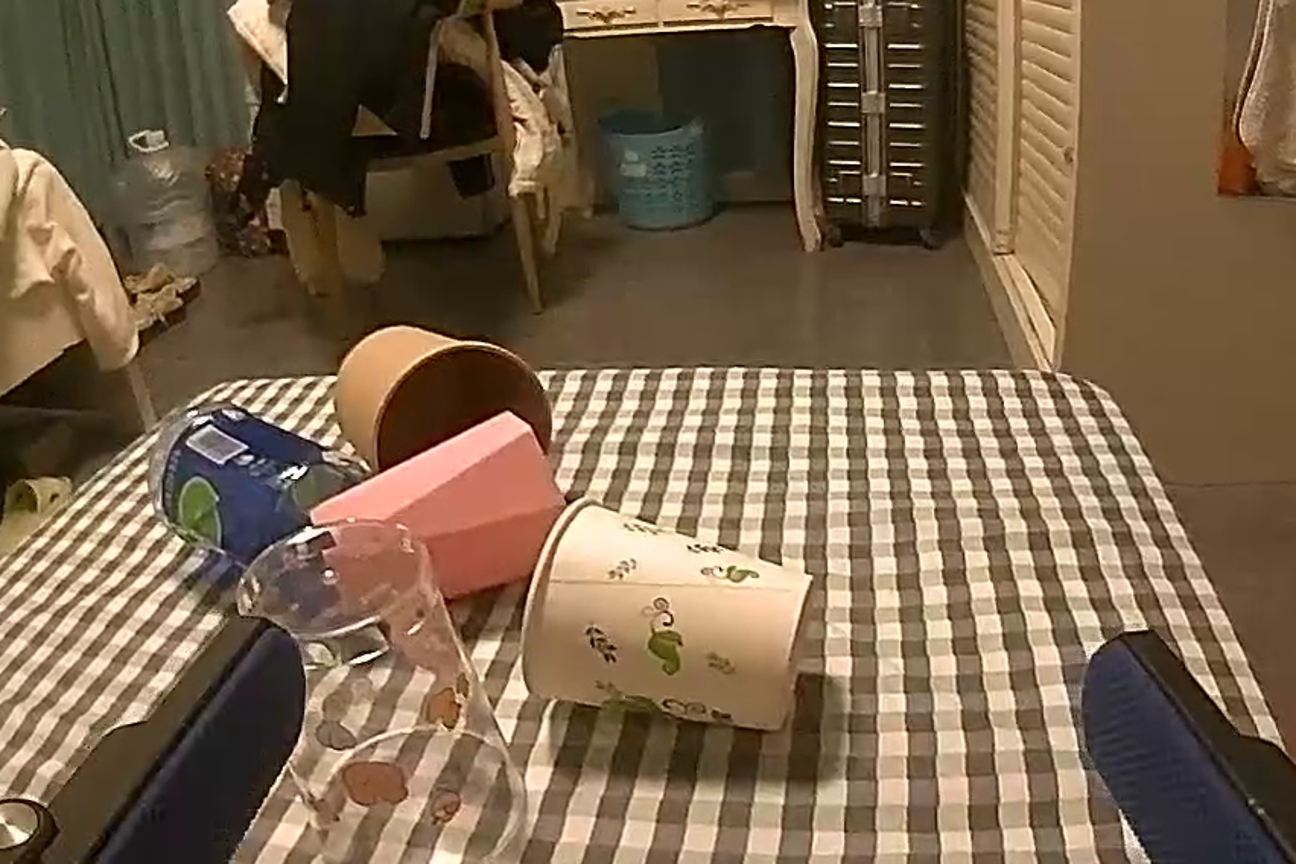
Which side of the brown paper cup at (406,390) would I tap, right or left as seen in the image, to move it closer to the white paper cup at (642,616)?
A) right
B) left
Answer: B
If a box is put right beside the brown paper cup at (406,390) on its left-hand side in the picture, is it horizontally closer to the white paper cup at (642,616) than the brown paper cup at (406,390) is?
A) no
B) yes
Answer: A
